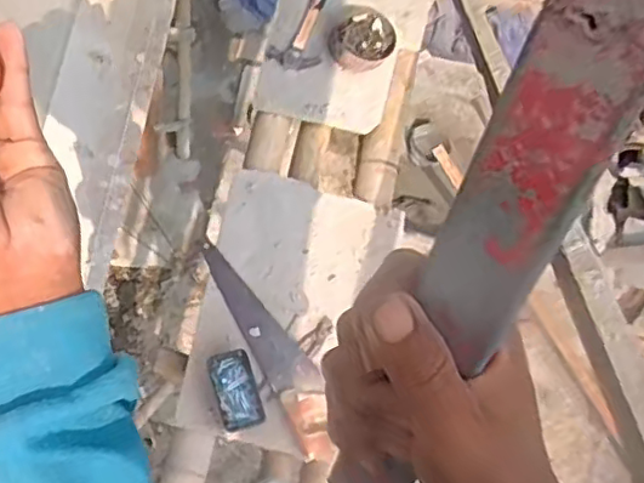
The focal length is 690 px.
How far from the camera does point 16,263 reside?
0.942 ft

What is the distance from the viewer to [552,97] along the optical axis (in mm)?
208

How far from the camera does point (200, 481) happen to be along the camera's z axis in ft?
4.085

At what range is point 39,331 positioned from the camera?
285 millimetres

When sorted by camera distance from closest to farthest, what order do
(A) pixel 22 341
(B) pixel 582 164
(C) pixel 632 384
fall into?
(B) pixel 582 164
(A) pixel 22 341
(C) pixel 632 384

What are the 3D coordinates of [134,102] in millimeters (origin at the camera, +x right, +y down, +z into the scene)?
(-195, -144, 702)

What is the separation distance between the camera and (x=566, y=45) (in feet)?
0.654

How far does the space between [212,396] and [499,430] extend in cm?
104.8

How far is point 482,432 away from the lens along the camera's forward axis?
0.259 metres

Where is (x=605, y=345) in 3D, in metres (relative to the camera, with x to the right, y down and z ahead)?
(0.300, 0.113, 0.810)

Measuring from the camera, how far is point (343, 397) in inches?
11.27

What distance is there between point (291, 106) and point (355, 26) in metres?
0.214

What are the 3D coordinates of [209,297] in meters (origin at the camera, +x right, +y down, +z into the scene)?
(-0.222, 0.110, 1.337)

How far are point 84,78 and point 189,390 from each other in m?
0.747

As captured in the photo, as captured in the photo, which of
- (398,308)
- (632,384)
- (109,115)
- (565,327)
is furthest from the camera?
(565,327)

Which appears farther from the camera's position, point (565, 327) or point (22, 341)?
point (565, 327)

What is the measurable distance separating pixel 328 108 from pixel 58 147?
38.10 inches

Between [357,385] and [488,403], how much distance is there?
4.9 centimetres

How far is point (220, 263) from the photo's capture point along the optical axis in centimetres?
135.2

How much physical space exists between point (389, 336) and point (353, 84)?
4.412ft

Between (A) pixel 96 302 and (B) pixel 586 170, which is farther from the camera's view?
(A) pixel 96 302

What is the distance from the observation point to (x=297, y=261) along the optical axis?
140.5 cm

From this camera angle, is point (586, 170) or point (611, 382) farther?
point (611, 382)
